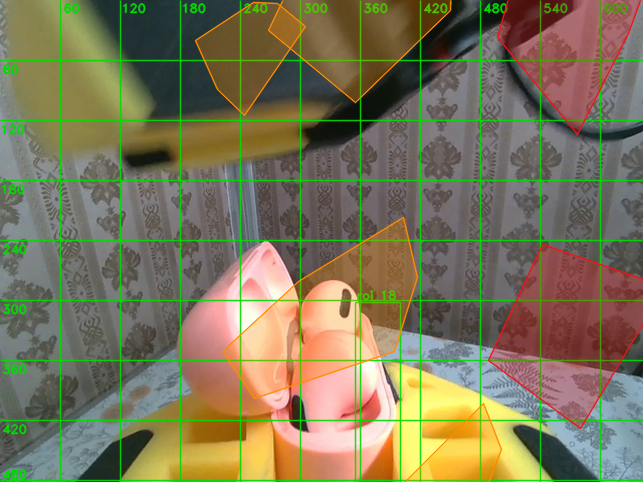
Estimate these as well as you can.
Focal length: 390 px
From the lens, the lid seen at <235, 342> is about 0.055 metres away.
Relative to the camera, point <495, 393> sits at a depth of 0.527 metres.
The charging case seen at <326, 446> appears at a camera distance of 0.057 metres.
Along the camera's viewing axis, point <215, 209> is 0.776 metres out.
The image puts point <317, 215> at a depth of 0.768 metres.
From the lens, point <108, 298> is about 0.582 metres away.
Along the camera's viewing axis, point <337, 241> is 0.766 metres out.
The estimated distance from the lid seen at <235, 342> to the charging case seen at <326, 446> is 0.020 metres.
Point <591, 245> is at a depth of 0.578 metres.
